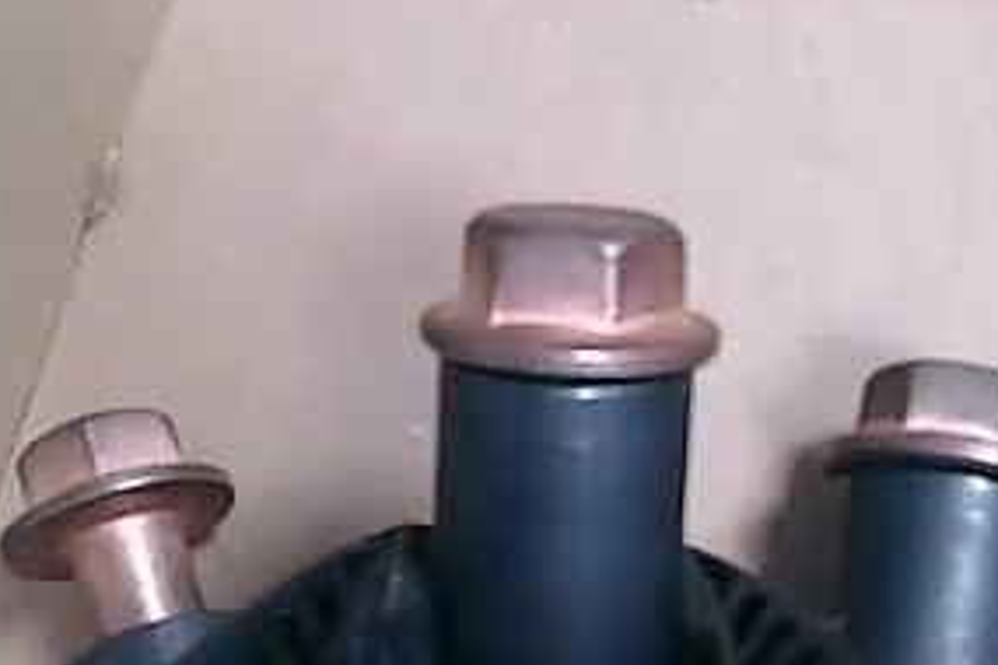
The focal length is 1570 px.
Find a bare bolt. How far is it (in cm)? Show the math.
Location: (124, 505)
Edges: (89, 598), (147, 410)
Apparent size = √((147 − 89)² + (598 − 410)²) = 197 px
Real size ≈ 1.8 cm
Depth = focal length × real size ÷ apparent size = 1570 × 1.8 ÷ 197 = 14.3 cm
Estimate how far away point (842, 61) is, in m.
0.163
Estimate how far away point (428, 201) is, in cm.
16.4
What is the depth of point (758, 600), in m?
0.120
